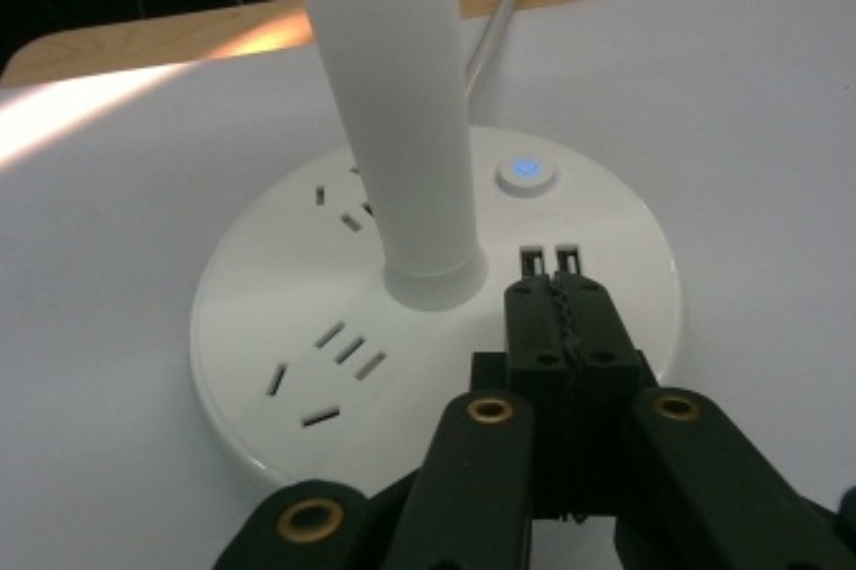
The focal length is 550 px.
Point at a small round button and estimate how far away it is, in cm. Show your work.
Position in the image: (528, 173)
Edge pixels: (497, 176), (555, 176)
Apparent span = 555 - 497 = 58 px
Actual span ~ 1.6 cm
Depth = focal length * actual span / apparent span = 550 * 1.6 / 58 = 15.2 cm
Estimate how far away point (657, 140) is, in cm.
20.4
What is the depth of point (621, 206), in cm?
14.3
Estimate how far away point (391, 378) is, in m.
0.115
